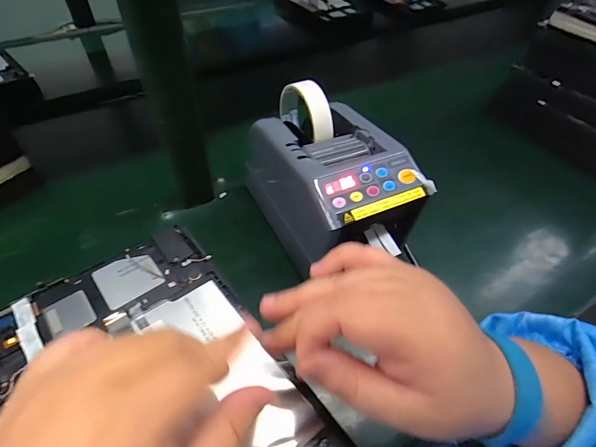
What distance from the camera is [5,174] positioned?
46.7cm

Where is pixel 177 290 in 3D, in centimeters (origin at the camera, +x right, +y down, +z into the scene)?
(-8.9, 4.9, 26.1)

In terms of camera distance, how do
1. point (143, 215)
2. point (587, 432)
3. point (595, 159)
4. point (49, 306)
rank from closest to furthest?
point (587, 432) → point (49, 306) → point (143, 215) → point (595, 159)

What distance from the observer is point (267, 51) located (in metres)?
1.128

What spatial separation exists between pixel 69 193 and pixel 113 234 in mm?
129

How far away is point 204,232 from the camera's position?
44.3 centimetres

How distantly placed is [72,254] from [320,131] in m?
0.314

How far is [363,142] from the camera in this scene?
0.361 m

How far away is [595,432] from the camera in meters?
0.178

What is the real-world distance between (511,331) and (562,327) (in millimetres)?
32

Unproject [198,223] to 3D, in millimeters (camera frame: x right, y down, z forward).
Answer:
(-125, 1, 448)

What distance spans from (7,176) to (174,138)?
258 mm

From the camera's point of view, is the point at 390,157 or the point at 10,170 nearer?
the point at 390,157

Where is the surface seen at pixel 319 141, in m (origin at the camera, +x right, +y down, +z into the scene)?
(0.021, -0.081, 0.363)

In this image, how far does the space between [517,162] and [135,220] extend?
65.7 centimetres

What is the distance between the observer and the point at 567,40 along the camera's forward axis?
1.832ft

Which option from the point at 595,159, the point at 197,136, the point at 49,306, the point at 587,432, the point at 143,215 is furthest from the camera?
the point at 595,159

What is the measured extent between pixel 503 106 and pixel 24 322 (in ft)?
2.481

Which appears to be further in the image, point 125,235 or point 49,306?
point 125,235

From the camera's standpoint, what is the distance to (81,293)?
0.257 meters

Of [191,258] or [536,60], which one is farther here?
[536,60]

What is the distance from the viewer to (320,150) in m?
0.347

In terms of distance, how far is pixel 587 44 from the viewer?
0.541 m
